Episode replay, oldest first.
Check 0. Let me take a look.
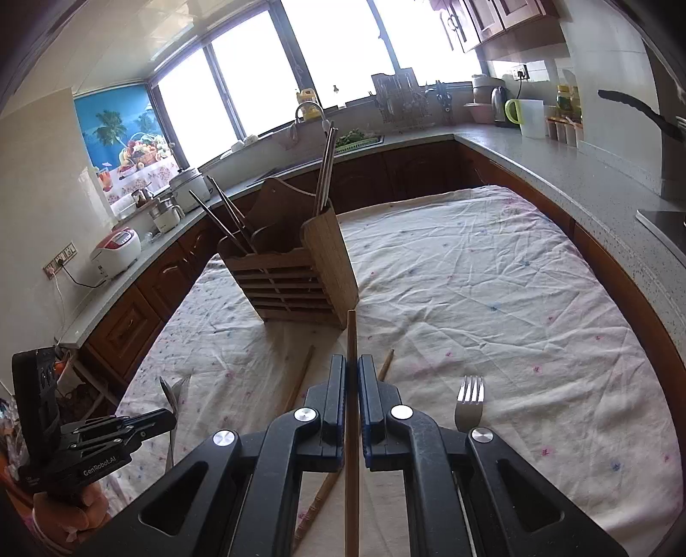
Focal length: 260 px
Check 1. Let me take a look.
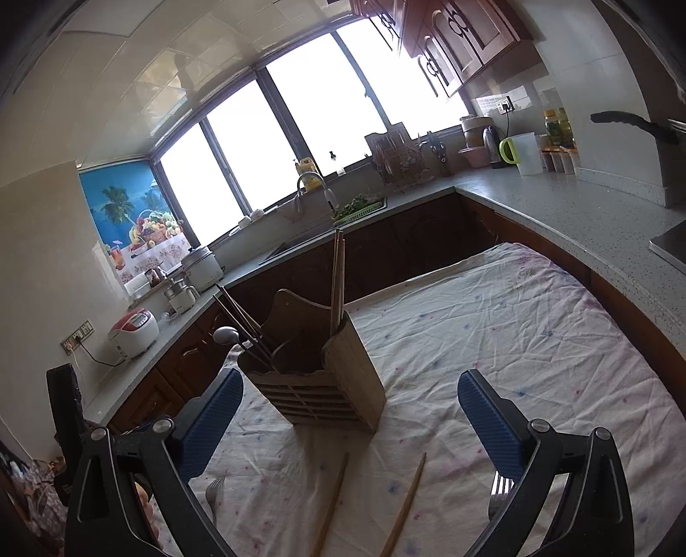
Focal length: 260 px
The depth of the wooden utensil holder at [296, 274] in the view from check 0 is 29cm.
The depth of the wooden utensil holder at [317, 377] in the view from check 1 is 26cm.
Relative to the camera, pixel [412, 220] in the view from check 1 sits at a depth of 122cm.
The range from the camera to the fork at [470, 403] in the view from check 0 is 19cm.
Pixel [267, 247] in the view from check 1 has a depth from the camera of 198cm.
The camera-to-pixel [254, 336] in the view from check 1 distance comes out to 35cm.
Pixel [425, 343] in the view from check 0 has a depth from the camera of 27cm.
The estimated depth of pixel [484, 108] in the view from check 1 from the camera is 129cm.
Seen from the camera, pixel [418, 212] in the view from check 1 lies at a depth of 119cm.
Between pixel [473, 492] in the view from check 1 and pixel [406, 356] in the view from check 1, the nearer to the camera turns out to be pixel [473, 492] in the view from check 1.
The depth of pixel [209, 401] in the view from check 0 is 28cm.
